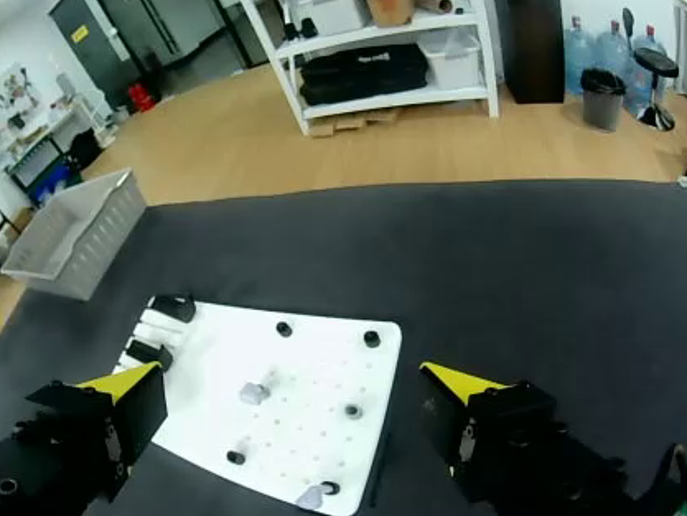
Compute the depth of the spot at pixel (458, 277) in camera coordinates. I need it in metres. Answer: 0.301 m
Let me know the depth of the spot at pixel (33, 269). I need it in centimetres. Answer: 55.2 cm
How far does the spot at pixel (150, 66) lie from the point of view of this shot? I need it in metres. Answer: 3.547 m
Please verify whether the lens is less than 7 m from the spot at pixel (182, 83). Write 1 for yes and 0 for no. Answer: 1
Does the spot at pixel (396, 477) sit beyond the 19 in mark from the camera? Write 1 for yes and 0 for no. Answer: 0
